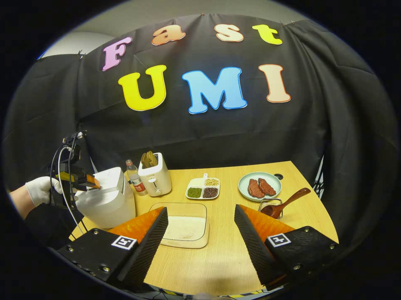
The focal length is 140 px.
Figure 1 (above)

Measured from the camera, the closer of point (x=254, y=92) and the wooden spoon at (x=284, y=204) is the wooden spoon at (x=284, y=204).
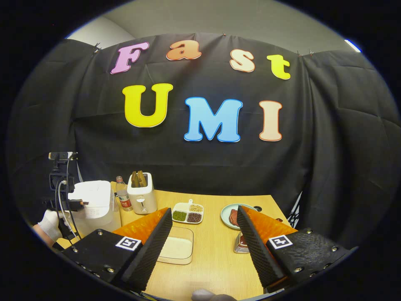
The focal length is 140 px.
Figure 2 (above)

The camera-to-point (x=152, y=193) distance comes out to 0.567 meters.
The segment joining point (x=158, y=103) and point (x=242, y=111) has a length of 0.522 meters.
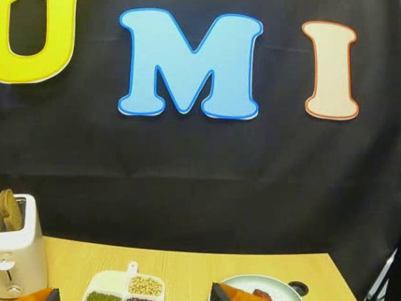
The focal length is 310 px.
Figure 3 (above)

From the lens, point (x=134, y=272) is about 0.589 meters away.
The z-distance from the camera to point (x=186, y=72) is 0.717 meters.
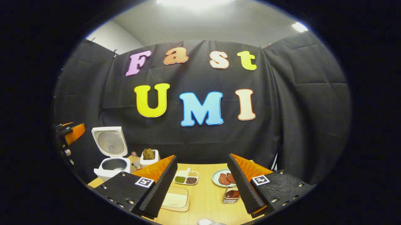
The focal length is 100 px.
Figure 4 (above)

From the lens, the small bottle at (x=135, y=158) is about 0.472 meters away.
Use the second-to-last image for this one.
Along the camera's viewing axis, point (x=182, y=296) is 0.550 meters out.
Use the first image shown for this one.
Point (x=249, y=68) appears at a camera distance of 0.636 meters.
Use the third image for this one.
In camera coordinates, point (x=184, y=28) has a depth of 0.690 meters.
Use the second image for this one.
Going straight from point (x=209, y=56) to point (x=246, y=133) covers 0.660 meters.
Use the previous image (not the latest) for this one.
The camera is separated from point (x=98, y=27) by 0.651 meters.
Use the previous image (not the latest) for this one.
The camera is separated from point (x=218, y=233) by 0.819 meters.
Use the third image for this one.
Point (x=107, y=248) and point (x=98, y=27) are 0.624 meters apart.
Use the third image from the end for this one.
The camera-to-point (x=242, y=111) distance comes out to 0.792 meters.
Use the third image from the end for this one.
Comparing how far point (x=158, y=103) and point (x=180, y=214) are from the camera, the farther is point (x=158, y=103).
